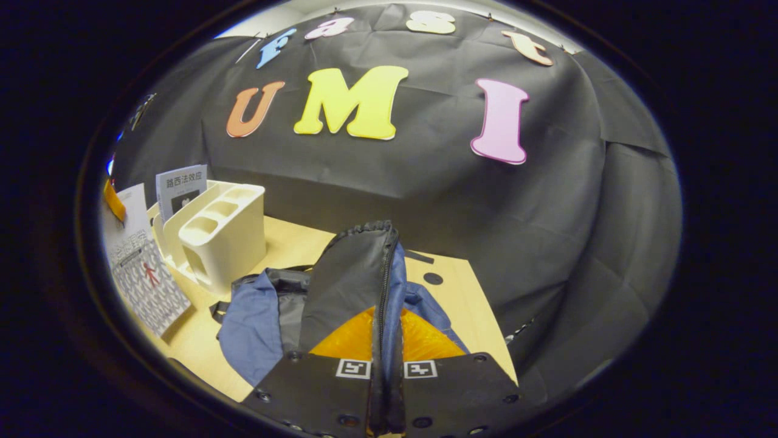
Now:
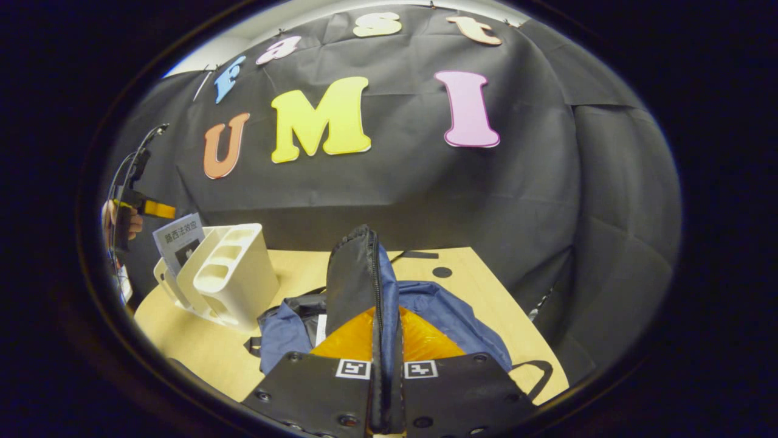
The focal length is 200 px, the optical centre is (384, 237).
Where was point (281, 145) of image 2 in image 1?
[307, 117]
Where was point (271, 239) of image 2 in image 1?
[271, 206]
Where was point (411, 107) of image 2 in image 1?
[444, 107]
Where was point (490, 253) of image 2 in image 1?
[485, 270]
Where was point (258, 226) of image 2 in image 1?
[260, 189]
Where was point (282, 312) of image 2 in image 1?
[260, 282]
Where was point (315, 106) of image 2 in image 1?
[349, 86]
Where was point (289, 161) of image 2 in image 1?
[309, 134]
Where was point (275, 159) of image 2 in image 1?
[296, 130]
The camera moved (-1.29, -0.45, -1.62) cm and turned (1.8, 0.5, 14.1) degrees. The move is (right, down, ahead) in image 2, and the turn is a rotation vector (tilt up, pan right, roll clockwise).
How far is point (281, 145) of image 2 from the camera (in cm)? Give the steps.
Same point in image 1: (307, 117)
Lens distortion: too large to triangulate
Depth by eye ≈ 54.7 cm
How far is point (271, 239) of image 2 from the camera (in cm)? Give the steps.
Same point in image 1: (271, 206)
Lens distortion: too large to triangulate
Depth by eye ≈ 67.5 cm
